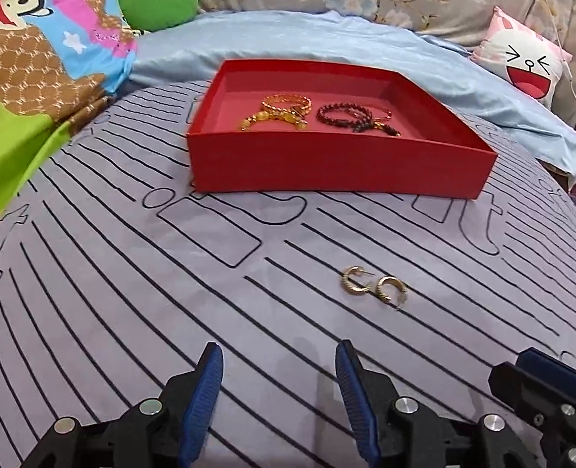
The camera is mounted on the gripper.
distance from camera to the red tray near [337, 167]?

21.0 cm

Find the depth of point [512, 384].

9.8 cm

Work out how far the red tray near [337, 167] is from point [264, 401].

15.7 cm

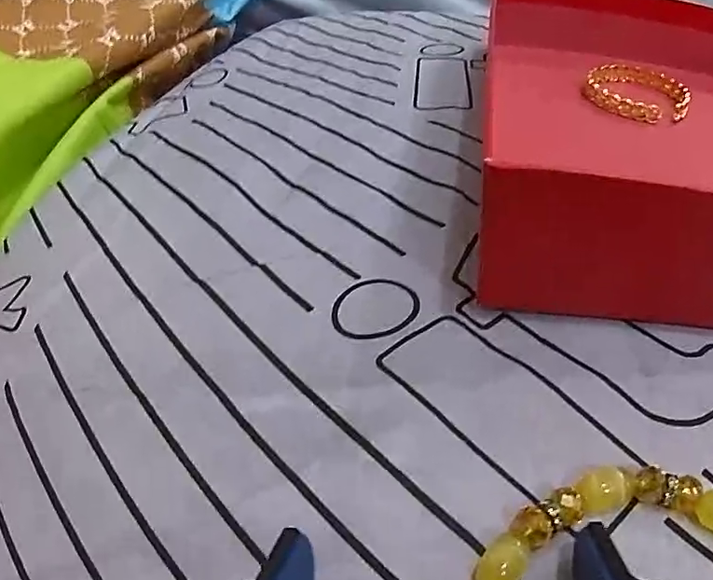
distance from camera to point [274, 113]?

27.9 cm

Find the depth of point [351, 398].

14.8 cm

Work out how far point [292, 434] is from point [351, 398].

1.8 cm

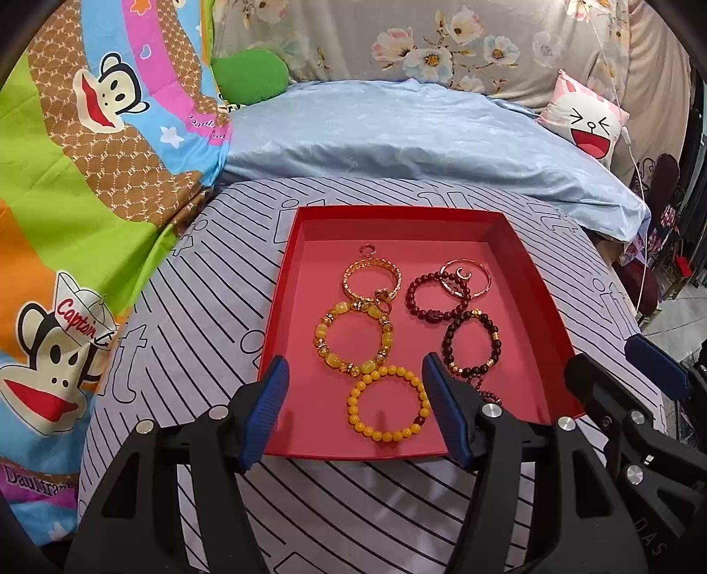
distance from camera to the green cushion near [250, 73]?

74.9 cm

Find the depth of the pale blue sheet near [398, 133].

50.0 cm

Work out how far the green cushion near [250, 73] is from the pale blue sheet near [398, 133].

74.3 cm

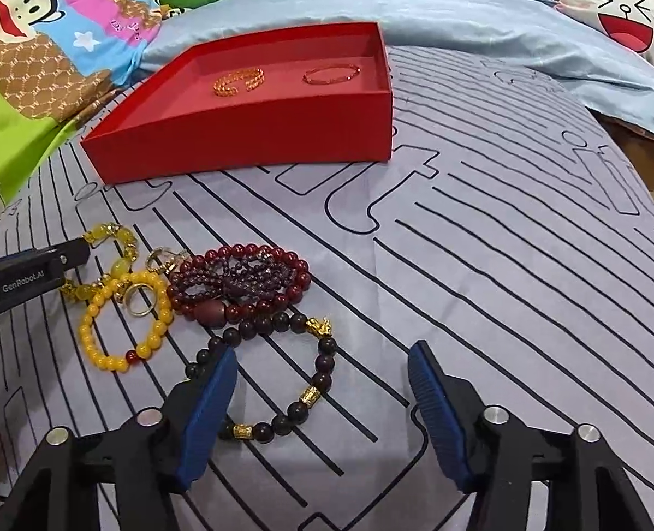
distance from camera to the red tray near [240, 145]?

21.0 cm

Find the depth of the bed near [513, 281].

15.0 cm

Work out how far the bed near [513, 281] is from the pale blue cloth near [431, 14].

50.5 cm

